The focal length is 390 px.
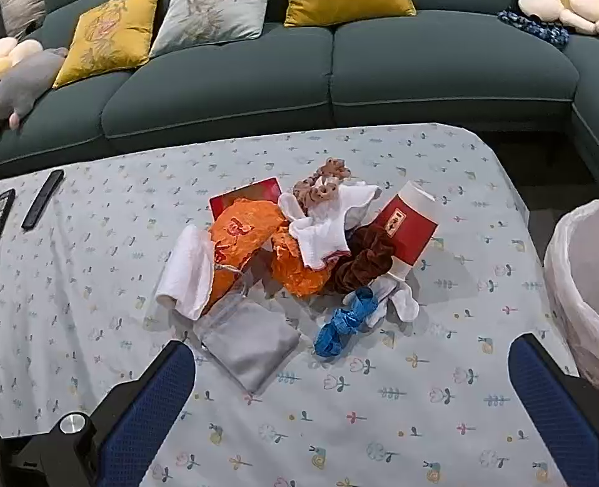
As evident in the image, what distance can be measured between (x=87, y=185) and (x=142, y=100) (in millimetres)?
486

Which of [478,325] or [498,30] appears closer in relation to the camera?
[478,325]

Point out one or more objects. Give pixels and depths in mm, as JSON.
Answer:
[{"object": "brown scrunchie", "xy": [363, 262], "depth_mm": 352}, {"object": "table", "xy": [410, 422], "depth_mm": 301}, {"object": "green sofa", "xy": [347, 71], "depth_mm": 907}, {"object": "red paper cup", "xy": [410, 226], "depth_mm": 365}, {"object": "grey pouch", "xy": [254, 343], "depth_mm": 366}]

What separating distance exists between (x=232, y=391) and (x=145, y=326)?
5.47 inches

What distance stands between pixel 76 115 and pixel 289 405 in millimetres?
1160

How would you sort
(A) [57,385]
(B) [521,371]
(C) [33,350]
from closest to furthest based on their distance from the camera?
(B) [521,371], (A) [57,385], (C) [33,350]

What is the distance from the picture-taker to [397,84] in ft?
2.89

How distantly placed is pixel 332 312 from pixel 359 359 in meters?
0.06

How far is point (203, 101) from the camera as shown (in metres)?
0.97

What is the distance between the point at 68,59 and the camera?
117.8 centimetres

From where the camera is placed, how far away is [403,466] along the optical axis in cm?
27.6

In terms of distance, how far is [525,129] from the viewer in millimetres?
934

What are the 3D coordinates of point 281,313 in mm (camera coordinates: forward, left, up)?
(402, 20, -74)

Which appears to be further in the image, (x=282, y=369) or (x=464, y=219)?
(x=464, y=219)

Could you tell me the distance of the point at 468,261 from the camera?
0.40 metres

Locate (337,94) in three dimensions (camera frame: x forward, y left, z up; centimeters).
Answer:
(92.2, -9.0, 37.6)

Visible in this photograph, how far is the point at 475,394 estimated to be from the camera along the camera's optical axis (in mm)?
303

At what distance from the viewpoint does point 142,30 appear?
1.19 m
